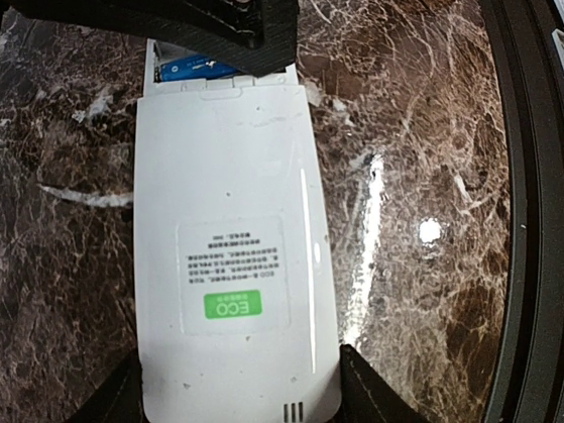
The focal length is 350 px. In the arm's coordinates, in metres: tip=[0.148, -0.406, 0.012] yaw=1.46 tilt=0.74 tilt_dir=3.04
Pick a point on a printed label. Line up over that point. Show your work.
Printed label: pixel (231, 277)
Going straight down, the gripper lands at: (243, 365)
Gap right in the picture ≈ -0.003 m
Gap up in the picture ≈ 0.026 m
Picture right, in the arm's axes = (cos(yaw), sin(yaw)) = (cos(1.46), sin(1.46)) = (0.111, 0.994)
Picture up, in the arm's axes = (-sin(yaw), cos(yaw)) = (-0.994, 0.111)
Move = gap right × picture right + gap up × picture up = -0.003 × (0.111, 0.994) + 0.026 × (-0.994, 0.111) = (-0.026, 0.000) m
Target = tip + move = (0.148, -0.406) + (-0.026, 0.000) = (0.122, -0.406) m
Length of the move = √((-0.026)² + 0.000²) = 0.026 m
Already lined up (within 0.02 m)? 0.026 ≥ 0.02, so no
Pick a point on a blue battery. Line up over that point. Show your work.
Blue battery: pixel (191, 66)
Going straight down, the gripper lands at: (243, 365)
Gap right in the picture ≈ -0.015 m
Gap up in the picture ≈ 0.094 m
Picture right, in the arm's axes = (cos(yaw), sin(yaw)) = (cos(1.46), sin(1.46)) = (0.111, 0.994)
Picture up, in the arm's axes = (-sin(yaw), cos(yaw)) = (-0.994, 0.111)
Move = gap right × picture right + gap up × picture up = -0.015 × (0.111, 0.994) + 0.094 × (-0.994, 0.111) = (-0.095, -0.004) m
Target = tip + move = (0.148, -0.406) + (-0.095, -0.004) = (0.053, -0.410) m
Length of the move = √((-0.095)² + (-0.004)²) = 0.095 m
Already lined up (within 0.02 m)? 0.095 ≥ 0.02, so no
